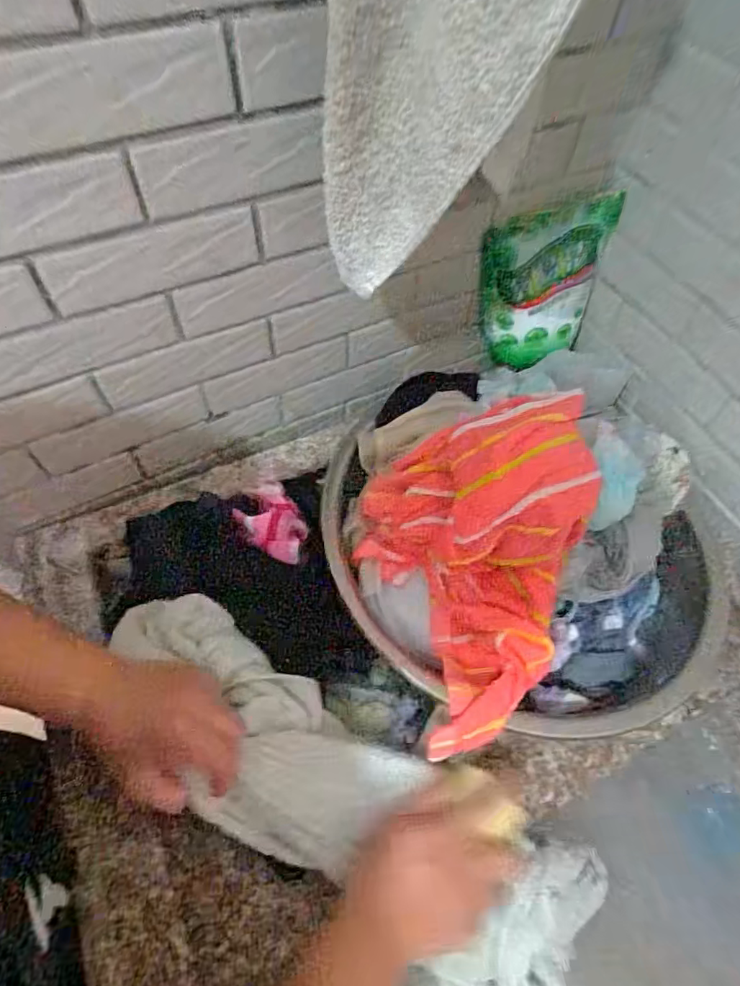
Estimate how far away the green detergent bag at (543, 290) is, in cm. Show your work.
Endpoints: (575, 197), (513, 370)
Actual size ≈ 19.5 cm
Apparent size = √((575 - 513)² + (370 - 197)²) = 184 px
Focal length ≈ 540 px
Depth = focal length · actual size / apparent size = 540 · 19.5 / 184 = 57.2 cm
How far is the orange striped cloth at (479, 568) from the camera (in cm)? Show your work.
Endpoints: (479, 412), (479, 749)
Actual size ≈ 25.2 cm
Apparent size = 749 - 412 = 337 px
Depth = focal length · actual size / apparent size = 540 · 25.2 / 337 = 40.4 cm
